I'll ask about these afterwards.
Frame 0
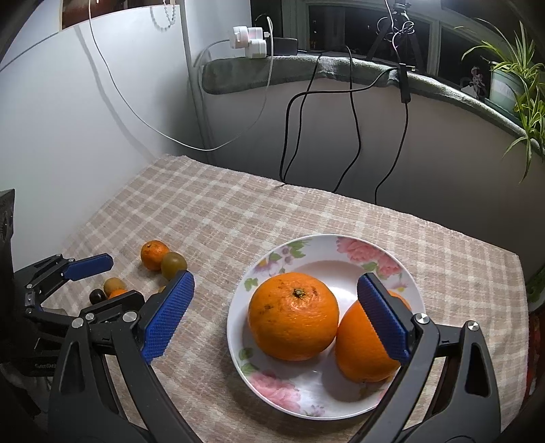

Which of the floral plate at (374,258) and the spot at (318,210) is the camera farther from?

the spot at (318,210)

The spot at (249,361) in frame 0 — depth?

0.136 m

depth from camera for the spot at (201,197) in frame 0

0.324 m

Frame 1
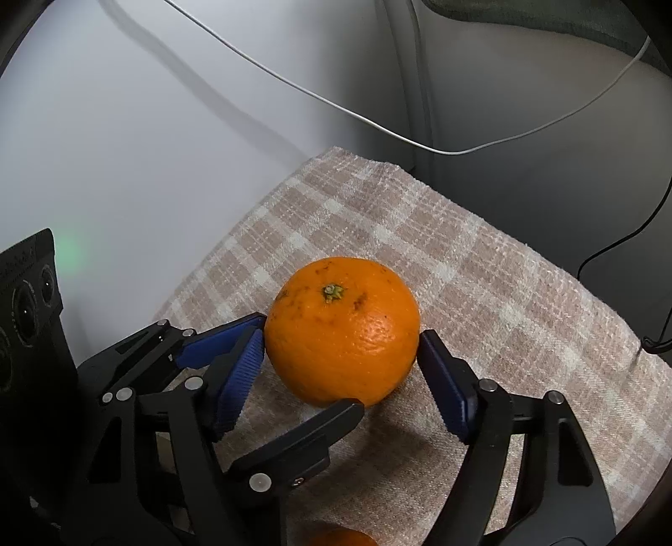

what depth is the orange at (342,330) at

0.092 m

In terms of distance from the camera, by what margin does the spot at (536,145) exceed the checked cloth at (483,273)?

0.046 m

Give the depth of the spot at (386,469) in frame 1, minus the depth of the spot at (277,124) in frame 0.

-0.322 m

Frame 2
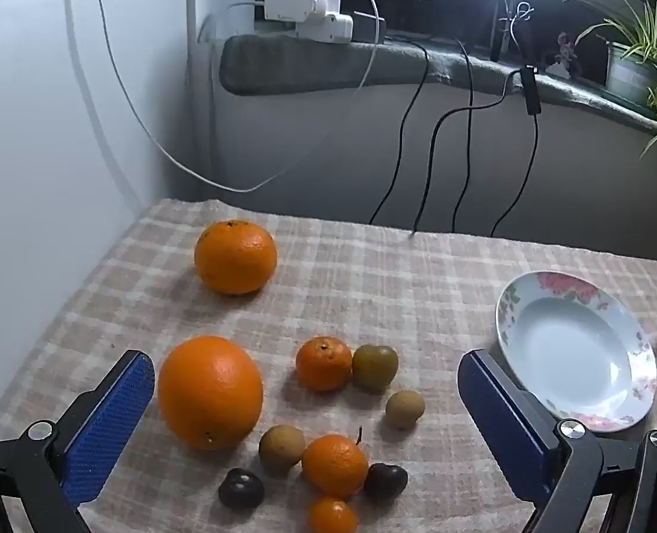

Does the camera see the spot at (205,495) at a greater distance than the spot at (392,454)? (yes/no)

no

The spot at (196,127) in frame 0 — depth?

0.524 m

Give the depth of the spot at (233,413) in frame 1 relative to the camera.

0.071 m

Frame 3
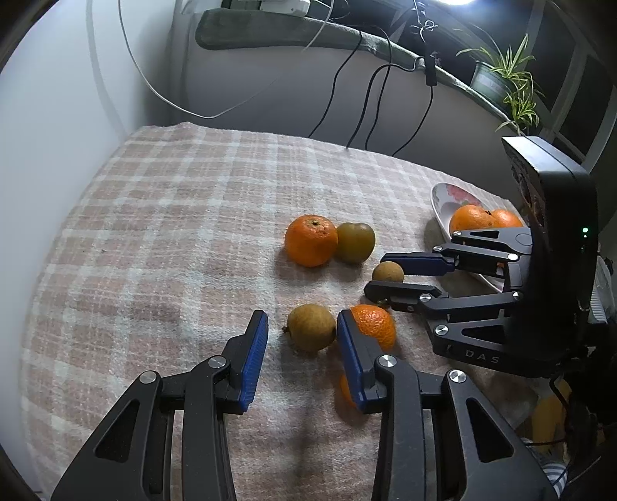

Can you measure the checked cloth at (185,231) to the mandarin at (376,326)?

0.153 m

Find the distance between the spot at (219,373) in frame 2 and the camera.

0.181 m

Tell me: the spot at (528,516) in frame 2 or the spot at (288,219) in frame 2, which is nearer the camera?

the spot at (528,516) in frame 2

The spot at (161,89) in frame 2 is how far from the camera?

0.389 m

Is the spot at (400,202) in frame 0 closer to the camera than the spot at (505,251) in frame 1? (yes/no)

no

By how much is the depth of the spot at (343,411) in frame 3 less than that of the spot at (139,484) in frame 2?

0.052 m

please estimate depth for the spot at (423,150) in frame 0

0.303 m

